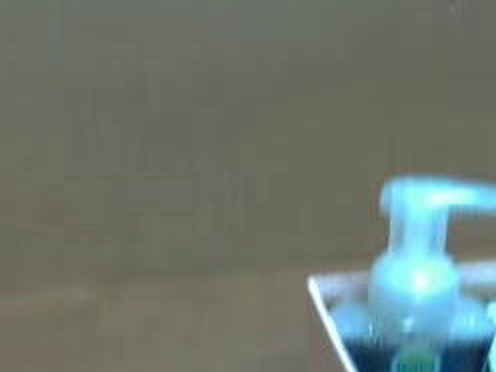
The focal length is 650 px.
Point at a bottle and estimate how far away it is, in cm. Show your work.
Pixel: (421, 353)
Endpoints: (372, 322), (493, 338)
Apparent size = sqrt((493 - 372)^2 + (338 - 322)^2) = 122 px
Real size ≈ 6.1 cm
Distance = focal length * real size / apparent size = 650 * 6.1 / 122 = 32.5 cm
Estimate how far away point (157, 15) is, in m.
0.54
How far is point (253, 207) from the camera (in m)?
0.62
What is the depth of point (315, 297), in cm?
34.8
